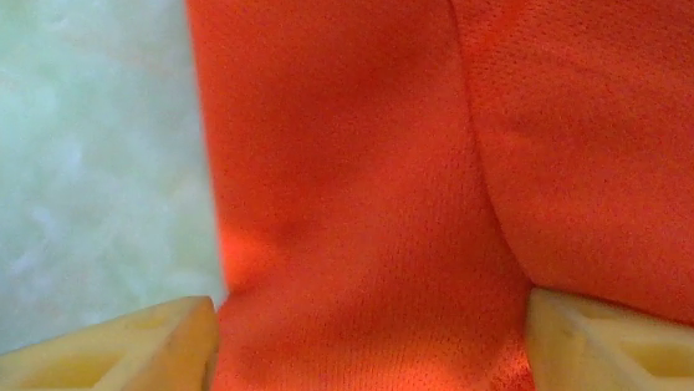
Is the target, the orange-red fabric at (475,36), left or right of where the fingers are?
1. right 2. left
1
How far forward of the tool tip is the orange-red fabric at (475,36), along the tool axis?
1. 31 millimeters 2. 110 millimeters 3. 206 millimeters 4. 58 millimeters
1
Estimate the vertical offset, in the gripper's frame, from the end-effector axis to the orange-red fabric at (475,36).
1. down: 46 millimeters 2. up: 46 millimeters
2
